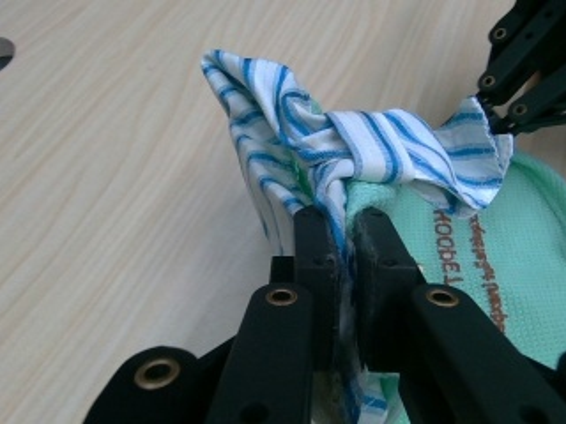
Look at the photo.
Question: Pick the nearer of the point at (x=559, y=73) and the point at (x=223, y=299).
Answer: The point at (x=559, y=73)

Question: From the point at (x=225, y=280), how far is the point at (x=230, y=73)? No need to be exact.
Answer: 12cm

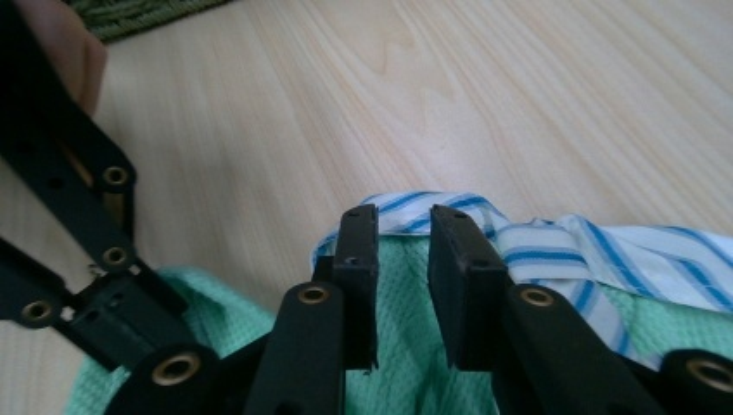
Question: Pick the nearer of the point at (x=547, y=123) and the point at (x=132, y=322).
Answer: The point at (x=132, y=322)

Question: From the point at (x=547, y=123), how far is the point at (x=439, y=203)? No need to be exact.
Answer: 9cm

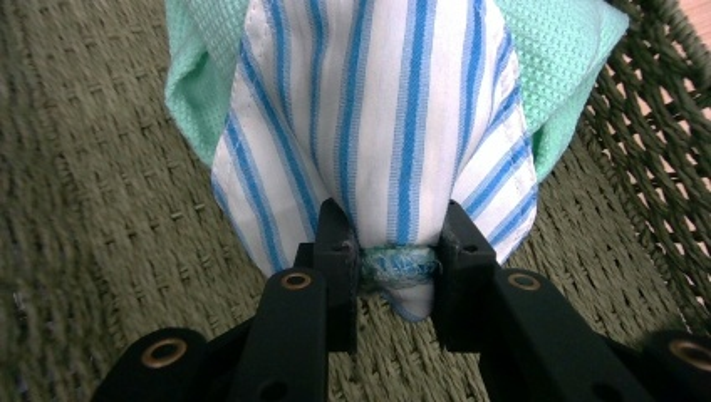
Question: Pick the nearer of the point at (x=569, y=146) and the point at (x=420, y=225).
Answer: The point at (x=420, y=225)

Question: From the point at (x=148, y=267), how far is the point at (x=609, y=293)? No need to be exact.
Answer: 22cm

